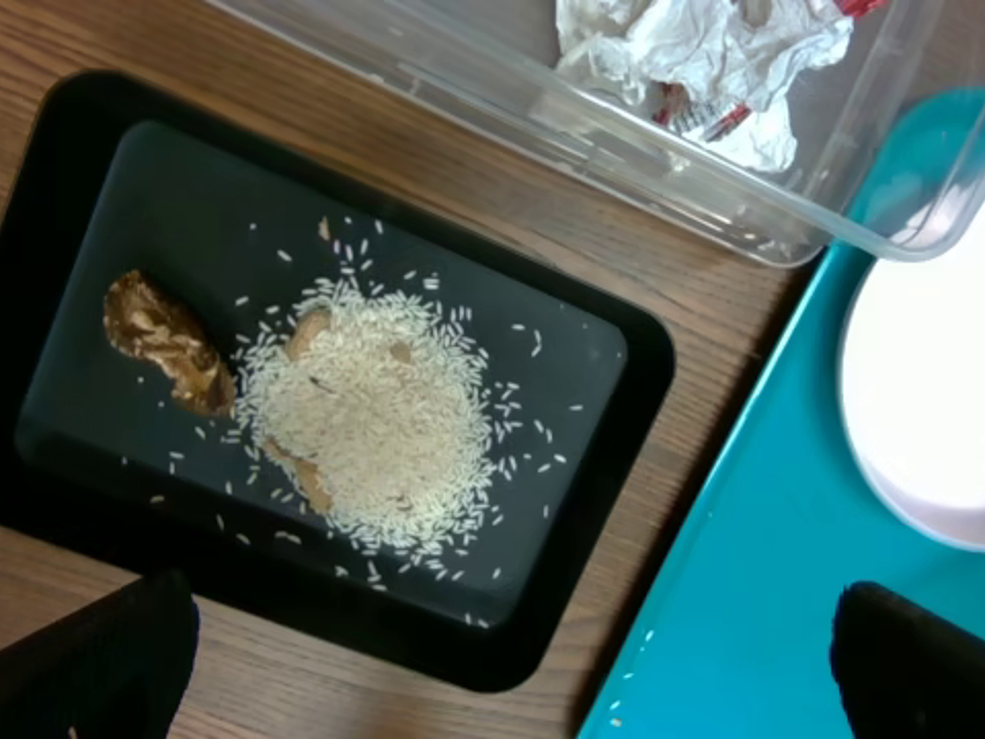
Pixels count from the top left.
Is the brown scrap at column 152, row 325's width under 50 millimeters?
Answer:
Yep
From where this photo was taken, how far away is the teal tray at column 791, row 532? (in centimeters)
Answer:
About 34.1 centimeters
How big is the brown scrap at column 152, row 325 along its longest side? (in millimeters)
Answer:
About 65 millimeters
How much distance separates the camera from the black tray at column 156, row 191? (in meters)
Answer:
About 0.289 meters
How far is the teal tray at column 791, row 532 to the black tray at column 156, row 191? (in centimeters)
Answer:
About 34.2 centimeters
